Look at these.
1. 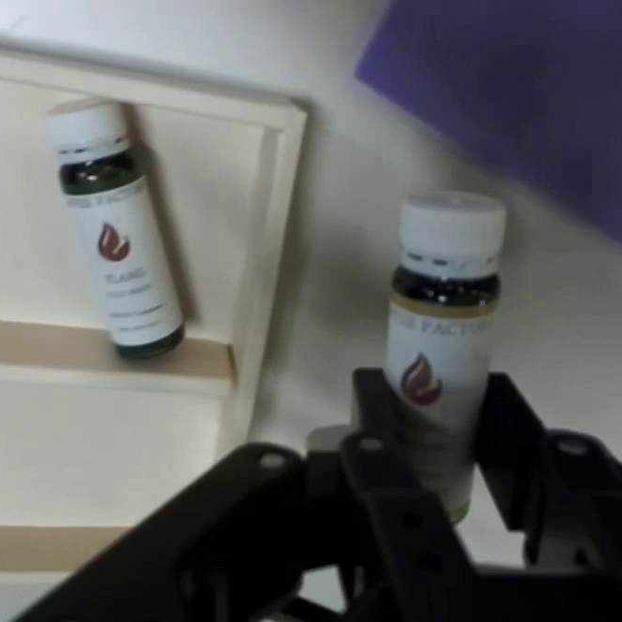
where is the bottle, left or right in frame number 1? left
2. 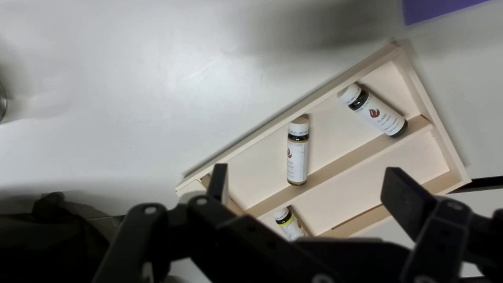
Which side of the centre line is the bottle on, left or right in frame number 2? right
